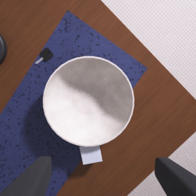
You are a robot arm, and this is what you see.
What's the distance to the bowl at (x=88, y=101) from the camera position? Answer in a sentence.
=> The distance between the lens and the bowl at (x=88, y=101) is 429 millimeters.
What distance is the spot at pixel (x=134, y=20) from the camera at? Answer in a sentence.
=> The distance between the lens and the spot at pixel (x=134, y=20) is 1052 millimeters.
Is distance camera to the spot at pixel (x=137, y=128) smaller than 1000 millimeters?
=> Yes.
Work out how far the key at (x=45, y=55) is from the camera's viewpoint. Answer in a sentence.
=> The key at (x=45, y=55) appears at a camera distance of 409 millimeters.
